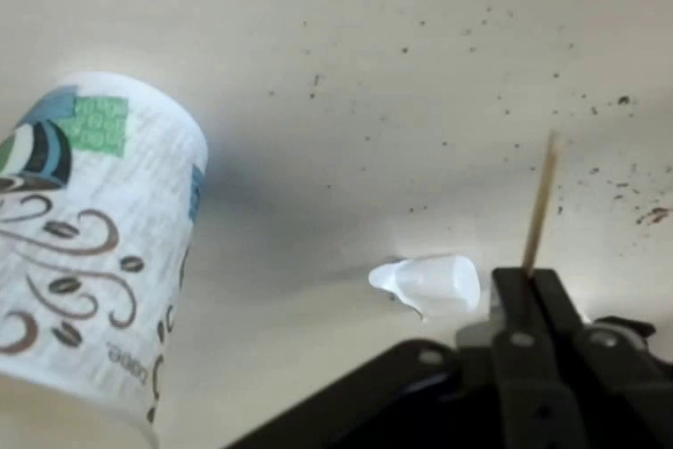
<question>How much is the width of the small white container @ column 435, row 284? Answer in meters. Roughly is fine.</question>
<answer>0.03m</answer>
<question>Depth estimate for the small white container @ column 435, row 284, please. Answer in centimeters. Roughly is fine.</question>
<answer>29cm</answer>
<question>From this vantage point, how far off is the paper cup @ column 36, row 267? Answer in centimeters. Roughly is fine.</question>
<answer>17cm</answer>
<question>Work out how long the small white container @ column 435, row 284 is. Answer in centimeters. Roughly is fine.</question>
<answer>4cm</answer>
